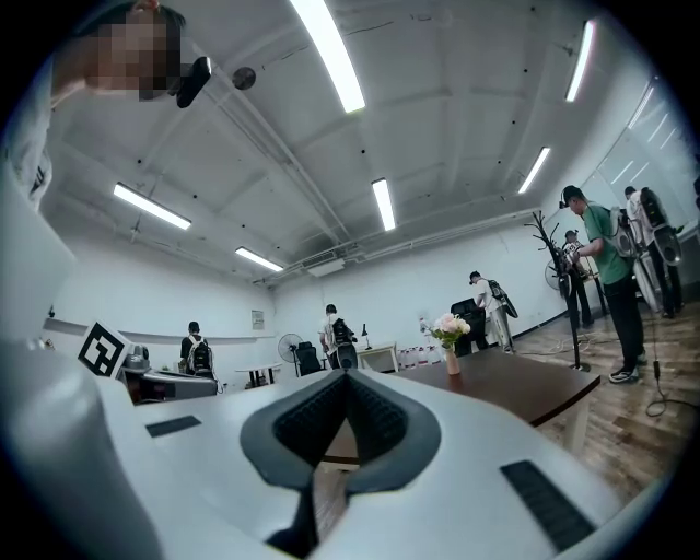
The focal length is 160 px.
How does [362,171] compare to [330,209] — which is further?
[330,209]

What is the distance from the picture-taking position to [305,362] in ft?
10.927

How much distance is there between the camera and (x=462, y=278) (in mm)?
3282

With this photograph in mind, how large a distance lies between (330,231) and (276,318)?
3.066 meters

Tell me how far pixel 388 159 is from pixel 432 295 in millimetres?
2842

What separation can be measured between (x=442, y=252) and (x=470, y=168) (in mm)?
1989

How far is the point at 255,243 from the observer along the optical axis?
321.9cm

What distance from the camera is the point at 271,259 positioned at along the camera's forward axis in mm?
3840

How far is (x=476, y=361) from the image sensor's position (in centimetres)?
70.6

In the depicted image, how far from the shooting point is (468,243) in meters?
3.409

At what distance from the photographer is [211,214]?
2.212 metres

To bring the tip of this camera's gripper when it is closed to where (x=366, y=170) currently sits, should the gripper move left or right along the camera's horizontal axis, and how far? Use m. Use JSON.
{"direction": "right", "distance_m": 0.291}

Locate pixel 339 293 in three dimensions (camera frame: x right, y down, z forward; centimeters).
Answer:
(-27.8, 19.2, 422.3)

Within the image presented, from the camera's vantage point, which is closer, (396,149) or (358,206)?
(396,149)

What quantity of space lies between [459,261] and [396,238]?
159.4cm

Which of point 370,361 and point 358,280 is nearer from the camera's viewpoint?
point 370,361

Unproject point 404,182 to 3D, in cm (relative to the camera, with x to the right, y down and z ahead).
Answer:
(106.4, -206.8, 288.5)

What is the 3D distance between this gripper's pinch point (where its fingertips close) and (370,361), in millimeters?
3889

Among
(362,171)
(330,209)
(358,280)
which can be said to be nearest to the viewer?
(362,171)

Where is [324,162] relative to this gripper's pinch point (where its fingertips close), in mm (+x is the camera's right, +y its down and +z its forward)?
(-397, -1968, 2089)

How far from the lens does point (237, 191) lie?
6.907ft

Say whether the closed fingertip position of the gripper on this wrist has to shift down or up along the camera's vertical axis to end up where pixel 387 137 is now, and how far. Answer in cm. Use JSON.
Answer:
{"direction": "up", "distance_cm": 232.8}

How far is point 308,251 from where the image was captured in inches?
161.38

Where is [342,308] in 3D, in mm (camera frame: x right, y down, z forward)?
(-188, 569, 4099)

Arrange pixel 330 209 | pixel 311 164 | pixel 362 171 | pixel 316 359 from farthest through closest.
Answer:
pixel 316 359 → pixel 330 209 → pixel 362 171 → pixel 311 164

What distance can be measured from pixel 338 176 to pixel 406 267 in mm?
2452

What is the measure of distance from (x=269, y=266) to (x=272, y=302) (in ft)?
6.502
